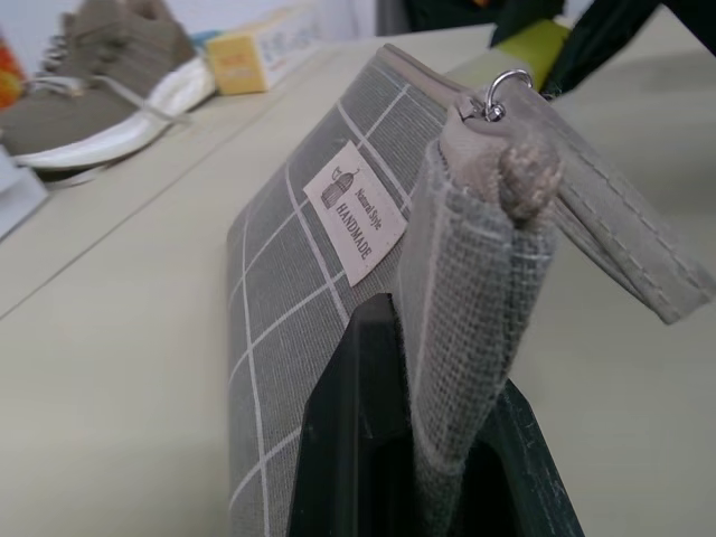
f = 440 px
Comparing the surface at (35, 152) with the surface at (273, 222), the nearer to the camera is the surface at (273, 222).
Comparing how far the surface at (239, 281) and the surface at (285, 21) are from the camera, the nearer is the surface at (239, 281).
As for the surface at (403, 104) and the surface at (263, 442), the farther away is the surface at (403, 104).
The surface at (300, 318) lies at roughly 0.128 metres from the camera.
